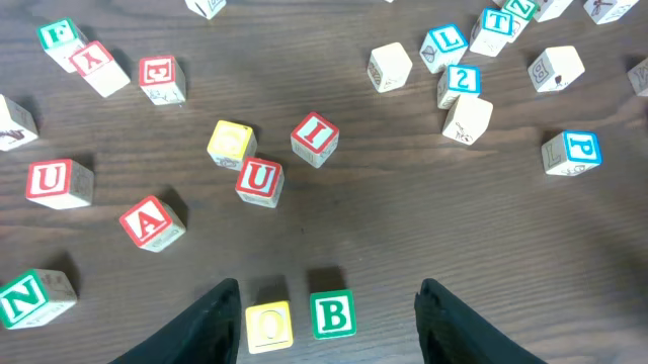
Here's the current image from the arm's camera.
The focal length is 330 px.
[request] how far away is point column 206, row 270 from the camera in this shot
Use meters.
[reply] I'd estimate 0.262 meters.
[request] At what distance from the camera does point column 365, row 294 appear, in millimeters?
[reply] The depth is 262 millimeters.
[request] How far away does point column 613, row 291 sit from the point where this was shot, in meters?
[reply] Around 0.271 meters.
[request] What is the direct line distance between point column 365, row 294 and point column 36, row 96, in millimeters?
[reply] About 351 millimeters.
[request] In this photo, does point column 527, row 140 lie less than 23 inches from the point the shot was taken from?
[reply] Yes
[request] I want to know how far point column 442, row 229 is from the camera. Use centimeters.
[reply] About 28.2 centimeters.
